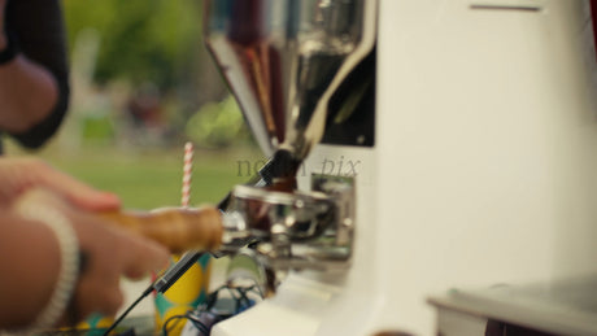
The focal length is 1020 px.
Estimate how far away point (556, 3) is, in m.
1.00
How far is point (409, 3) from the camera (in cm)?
93.8
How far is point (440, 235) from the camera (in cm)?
94.7
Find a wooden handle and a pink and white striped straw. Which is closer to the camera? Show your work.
Wooden handle: at (174, 226), depth ≈ 83.8 cm
Pink and white striped straw: at (187, 174), depth ≈ 125.1 cm
Depths: 83.8 < 125.1
Closer: wooden handle
